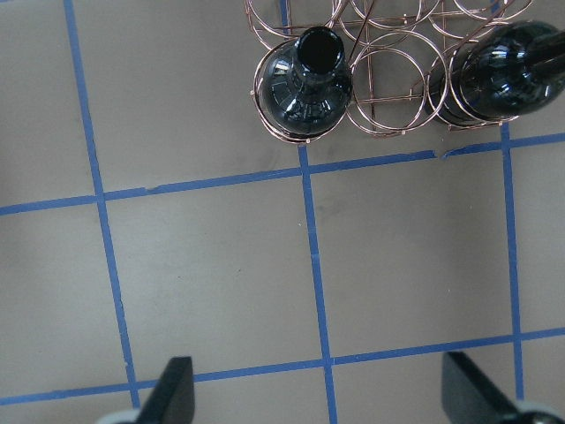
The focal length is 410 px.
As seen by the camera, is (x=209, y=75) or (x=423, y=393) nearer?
(x=209, y=75)

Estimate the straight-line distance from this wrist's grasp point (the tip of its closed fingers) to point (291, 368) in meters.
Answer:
0.375

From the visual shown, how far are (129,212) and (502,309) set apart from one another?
1.536ft

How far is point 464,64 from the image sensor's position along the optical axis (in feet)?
1.139

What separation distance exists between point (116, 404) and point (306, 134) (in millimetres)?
424

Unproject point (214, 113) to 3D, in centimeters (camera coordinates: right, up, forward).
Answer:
(-8.5, 11.1, 47.1)

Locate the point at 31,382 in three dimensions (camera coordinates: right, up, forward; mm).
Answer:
(-322, -218, 508)

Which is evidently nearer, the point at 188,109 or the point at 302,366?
the point at 188,109

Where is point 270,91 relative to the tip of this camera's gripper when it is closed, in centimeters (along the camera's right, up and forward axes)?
(-2.4, 14.8, 14.6)

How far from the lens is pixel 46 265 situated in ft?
1.609

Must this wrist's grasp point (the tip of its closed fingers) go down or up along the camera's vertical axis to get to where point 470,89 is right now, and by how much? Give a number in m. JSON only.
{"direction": "up", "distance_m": 0.160}

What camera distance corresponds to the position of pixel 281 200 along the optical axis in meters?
0.483

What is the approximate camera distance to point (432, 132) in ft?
1.559

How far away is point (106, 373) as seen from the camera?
50.7cm

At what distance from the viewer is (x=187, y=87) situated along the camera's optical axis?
46.7 centimetres

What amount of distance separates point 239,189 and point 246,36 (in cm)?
17.3

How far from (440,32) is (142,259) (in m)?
0.431

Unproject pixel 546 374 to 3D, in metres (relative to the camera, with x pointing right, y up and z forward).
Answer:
(0.326, -0.208, 0.511)

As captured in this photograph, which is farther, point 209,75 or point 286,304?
point 286,304

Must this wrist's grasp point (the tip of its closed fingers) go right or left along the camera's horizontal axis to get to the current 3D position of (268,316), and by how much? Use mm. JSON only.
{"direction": "left", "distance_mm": 34}

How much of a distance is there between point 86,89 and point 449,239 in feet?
1.511

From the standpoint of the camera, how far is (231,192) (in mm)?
482

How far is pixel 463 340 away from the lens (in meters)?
0.505

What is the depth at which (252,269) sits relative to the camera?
1.617 feet

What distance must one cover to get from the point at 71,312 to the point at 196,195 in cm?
21.1
